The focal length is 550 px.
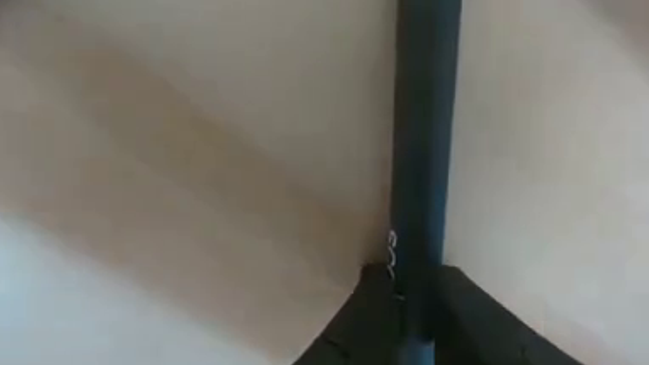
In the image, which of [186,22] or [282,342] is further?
[282,342]

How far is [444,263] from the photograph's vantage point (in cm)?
10.9

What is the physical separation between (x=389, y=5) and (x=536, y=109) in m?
0.033

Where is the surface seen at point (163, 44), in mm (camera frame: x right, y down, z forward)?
(-25, -21, 87)

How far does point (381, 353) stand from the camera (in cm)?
7.0

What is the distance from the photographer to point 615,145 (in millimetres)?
103

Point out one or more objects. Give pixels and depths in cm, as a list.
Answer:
- black pen [417,89]: 8.9 cm

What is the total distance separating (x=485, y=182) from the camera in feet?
0.338

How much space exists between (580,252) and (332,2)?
0.235 feet

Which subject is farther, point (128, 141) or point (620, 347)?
point (620, 347)

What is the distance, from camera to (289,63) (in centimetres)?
9.1

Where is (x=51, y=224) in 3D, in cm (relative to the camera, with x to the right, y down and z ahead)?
(-4.6, 0.7, 9.6)

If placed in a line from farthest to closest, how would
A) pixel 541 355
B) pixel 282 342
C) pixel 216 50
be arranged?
pixel 282 342 → pixel 216 50 → pixel 541 355

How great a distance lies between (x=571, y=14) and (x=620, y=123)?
0.079 feet

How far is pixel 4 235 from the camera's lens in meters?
0.096

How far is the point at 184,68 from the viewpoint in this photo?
8.9cm

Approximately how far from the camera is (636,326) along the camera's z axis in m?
0.122
